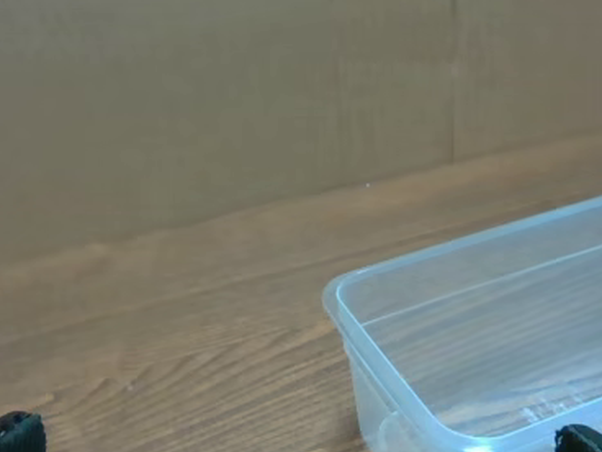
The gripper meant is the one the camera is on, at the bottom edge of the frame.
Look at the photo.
Operator: gap between jaw tips and the container located at (576, 318)? Tell me briefly.
Robot: 32.3 cm from the fingertips.
